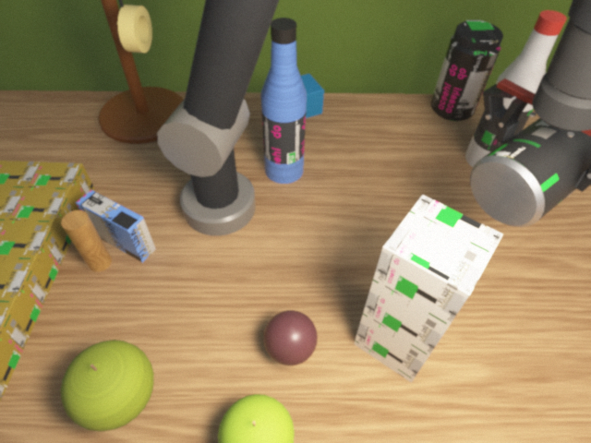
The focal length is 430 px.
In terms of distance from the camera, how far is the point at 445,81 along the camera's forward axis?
2.344 feet

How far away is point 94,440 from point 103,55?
0.95 m

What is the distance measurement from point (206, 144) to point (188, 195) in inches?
5.58

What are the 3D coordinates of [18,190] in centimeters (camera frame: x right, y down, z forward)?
(-36.3, -4.0, 56.6)

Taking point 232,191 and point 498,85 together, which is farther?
point 232,191

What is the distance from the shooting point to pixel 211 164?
0.49 metres

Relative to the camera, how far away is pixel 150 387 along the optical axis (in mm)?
422

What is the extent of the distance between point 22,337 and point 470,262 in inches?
18.65

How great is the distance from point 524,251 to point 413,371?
25.6 centimetres

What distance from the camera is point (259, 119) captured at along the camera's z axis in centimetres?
75.2

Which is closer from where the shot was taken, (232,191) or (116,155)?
(232,191)

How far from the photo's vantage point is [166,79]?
3.745ft

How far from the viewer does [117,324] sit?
1.663ft

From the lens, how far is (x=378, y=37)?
1.06 m

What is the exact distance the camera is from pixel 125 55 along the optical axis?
651 mm

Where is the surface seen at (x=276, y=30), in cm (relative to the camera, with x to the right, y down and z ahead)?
(-2.1, -21.5, 48.8)

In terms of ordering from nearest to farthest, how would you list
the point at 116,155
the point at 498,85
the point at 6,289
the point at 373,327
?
1. the point at 498,85
2. the point at 373,327
3. the point at 6,289
4. the point at 116,155
